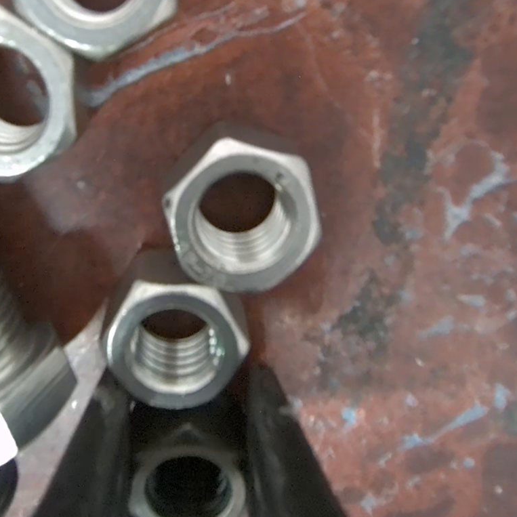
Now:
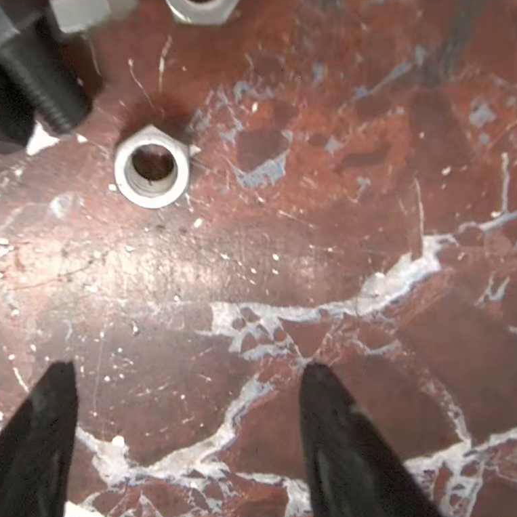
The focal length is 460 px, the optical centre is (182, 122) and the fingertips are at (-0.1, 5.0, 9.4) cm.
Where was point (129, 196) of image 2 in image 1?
out of view
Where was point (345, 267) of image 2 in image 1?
out of view
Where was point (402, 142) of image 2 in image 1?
[469, 498]
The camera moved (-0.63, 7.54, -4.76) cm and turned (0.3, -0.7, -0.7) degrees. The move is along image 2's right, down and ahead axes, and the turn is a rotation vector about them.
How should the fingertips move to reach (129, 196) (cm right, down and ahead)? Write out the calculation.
Match in image 1: out of view, so can't triangulate
Depth: about 14.4 cm
Right of the camera = (x - centre x) * depth / focal length = (129 - 182) * 14.4 / 460 = -1.7 cm
Down from the camera = (y - centre y) * depth / focal length = (196 - 122) * 14.4 / 460 = 2.3 cm
Offset = (right, down, depth) - fingertips = (-1.7, 2.3, 14.4) - (-0.1, 5.0, 9.4) = (-1.6, -2.7, 5.0) cm
If I closed now, would that point be between the fingertips? no
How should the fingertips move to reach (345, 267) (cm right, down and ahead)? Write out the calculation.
Match in image 1: out of view, so can't triangulate
Depth: about 16.3 cm
Right of the camera: about 5.8 cm
Down from the camera: about 4.8 cm
Offset = (right, down, depth) - fingertips = (5.8, 4.8, 16.3) - (-0.1, 5.0, 9.4) = (5.9, -0.2, 6.9) cm
If I closed now, would that point be between the fingertips? no
